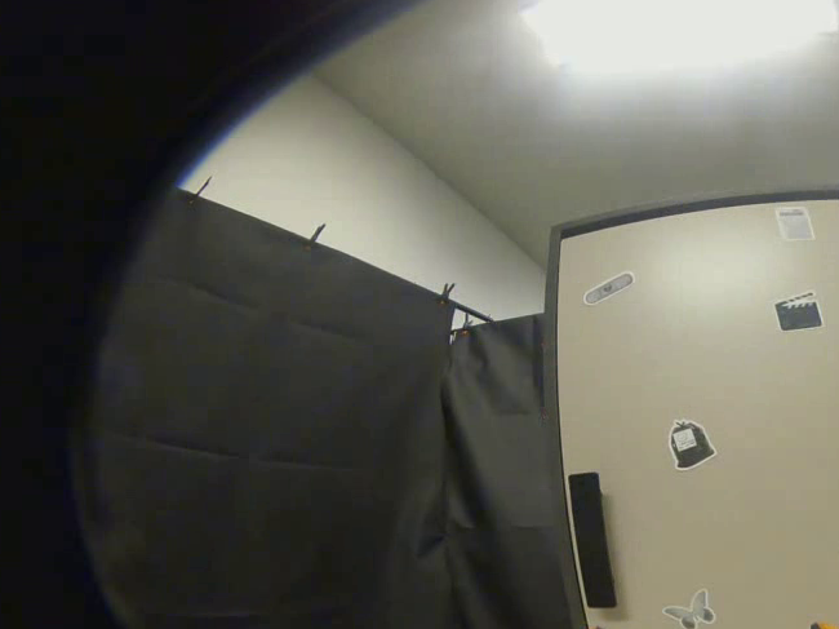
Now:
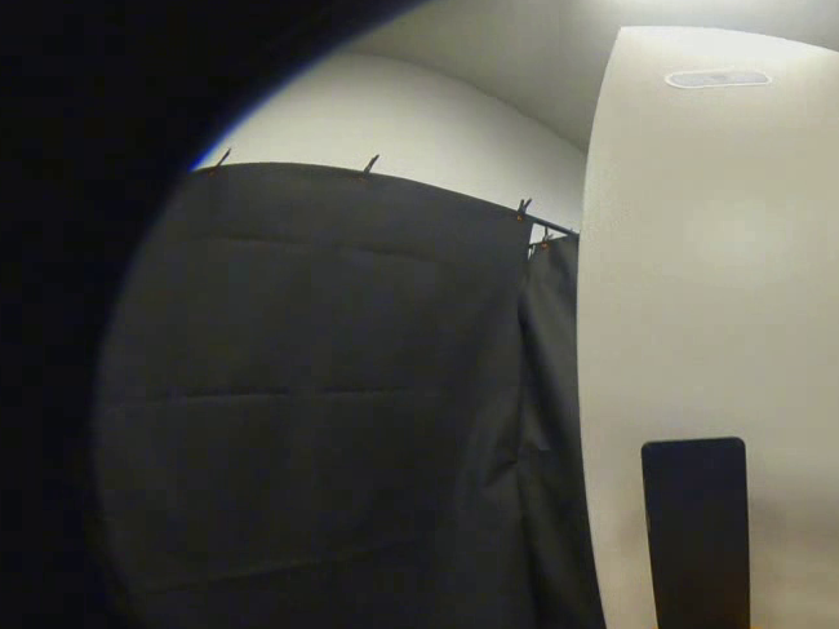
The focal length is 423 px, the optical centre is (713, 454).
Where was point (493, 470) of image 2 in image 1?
[425, 542]
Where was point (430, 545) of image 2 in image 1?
[377, 605]
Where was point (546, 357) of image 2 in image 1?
[465, 443]
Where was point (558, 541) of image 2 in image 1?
[484, 604]
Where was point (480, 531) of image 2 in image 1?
[417, 595]
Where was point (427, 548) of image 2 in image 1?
[375, 607]
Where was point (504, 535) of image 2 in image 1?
[437, 599]
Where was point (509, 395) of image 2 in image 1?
[434, 477]
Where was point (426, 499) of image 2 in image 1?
[372, 563]
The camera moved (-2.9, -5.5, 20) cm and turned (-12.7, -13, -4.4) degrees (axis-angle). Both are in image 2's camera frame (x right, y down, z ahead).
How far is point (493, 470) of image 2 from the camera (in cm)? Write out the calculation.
Same point in image 1: (425, 542)
Lens distortion: too large to triangulate
Depth by eye ~ 99.0 cm
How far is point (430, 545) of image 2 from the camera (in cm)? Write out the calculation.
Same point in image 1: (377, 605)
Lens distortion: too large to triangulate
Depth by eye ~ 79.0 cm
